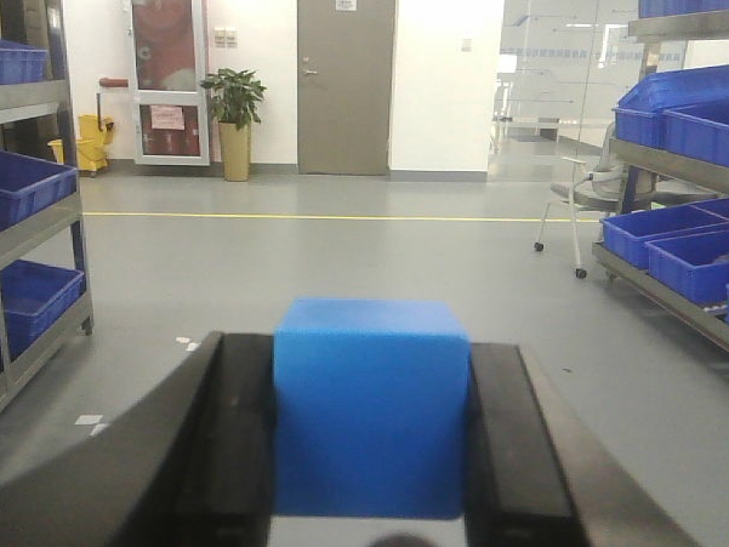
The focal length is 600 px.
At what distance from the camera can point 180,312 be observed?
254.9 cm

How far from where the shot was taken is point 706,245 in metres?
2.49

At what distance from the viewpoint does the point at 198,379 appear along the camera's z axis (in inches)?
3.70

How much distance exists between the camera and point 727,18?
2.03 m

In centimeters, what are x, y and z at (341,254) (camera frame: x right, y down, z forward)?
(-12.9, -10.7, 333.3)

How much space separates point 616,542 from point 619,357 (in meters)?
2.43

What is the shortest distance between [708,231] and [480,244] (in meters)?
1.27

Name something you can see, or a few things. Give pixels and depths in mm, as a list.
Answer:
- blue block [372, 414]: 101 mm

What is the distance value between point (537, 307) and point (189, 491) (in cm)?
275.7

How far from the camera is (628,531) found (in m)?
0.07

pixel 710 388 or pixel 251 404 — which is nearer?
pixel 251 404

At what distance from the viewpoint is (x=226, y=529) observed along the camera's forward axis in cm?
7.8

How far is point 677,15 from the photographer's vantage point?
90.14 inches

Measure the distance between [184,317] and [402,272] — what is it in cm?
111.8

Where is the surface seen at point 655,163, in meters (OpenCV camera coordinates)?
(1.180, -0.450, 2.480)

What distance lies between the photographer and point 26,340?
1.88 metres

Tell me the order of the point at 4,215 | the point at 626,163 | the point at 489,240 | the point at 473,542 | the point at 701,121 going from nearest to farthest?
the point at 473,542, the point at 4,215, the point at 701,121, the point at 626,163, the point at 489,240
